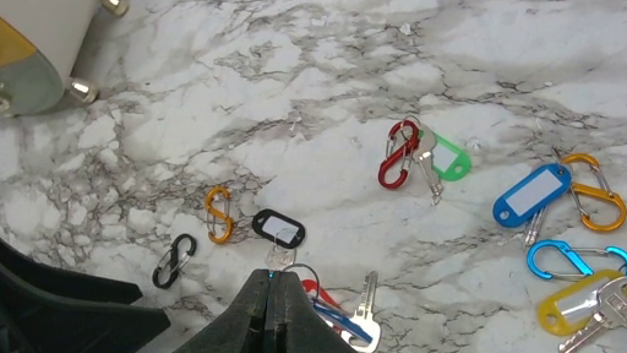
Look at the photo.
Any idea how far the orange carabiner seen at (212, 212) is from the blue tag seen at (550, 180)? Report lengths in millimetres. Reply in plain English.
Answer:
The straight-line distance between the orange carabiner seen at (212, 212) and the blue tag seen at (550, 180) is 250 mm.
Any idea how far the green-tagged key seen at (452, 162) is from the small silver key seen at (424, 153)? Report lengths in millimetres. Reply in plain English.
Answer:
The straight-line distance between the green-tagged key seen at (452, 162) and the small silver key seen at (424, 153) is 20 mm.
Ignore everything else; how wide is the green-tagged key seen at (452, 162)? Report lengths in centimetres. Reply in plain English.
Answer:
The physical width of the green-tagged key seen at (452, 162) comes out to 2.8 cm.
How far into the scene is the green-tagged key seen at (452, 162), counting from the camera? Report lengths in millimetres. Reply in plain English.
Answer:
The range from the camera to the green-tagged key seen at (452, 162) is 321 mm.
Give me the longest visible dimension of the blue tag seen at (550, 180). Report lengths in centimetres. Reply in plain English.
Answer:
The maximum extent of the blue tag seen at (550, 180) is roughly 4.9 cm.
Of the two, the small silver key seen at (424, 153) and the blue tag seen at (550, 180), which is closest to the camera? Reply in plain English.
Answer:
The nearer to the camera, of the small silver key seen at (424, 153) and the blue tag seen at (550, 180), is the blue tag.
